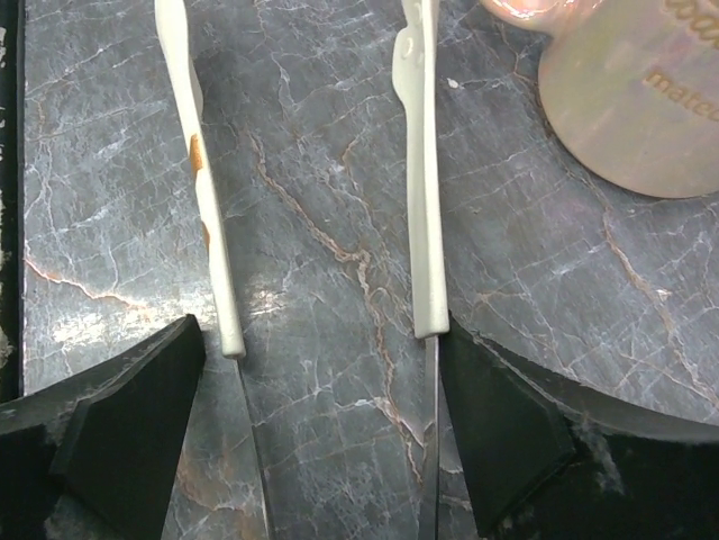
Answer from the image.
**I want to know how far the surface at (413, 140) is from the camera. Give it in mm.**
Roughly 167 millimeters.

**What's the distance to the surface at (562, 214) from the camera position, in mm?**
Approximately 179 millimeters.

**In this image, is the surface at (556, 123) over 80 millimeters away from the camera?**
yes

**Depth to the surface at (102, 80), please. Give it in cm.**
Approximately 17.4 centimeters.

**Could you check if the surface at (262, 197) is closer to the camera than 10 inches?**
yes

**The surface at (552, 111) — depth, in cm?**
That's 17.8 centimeters.

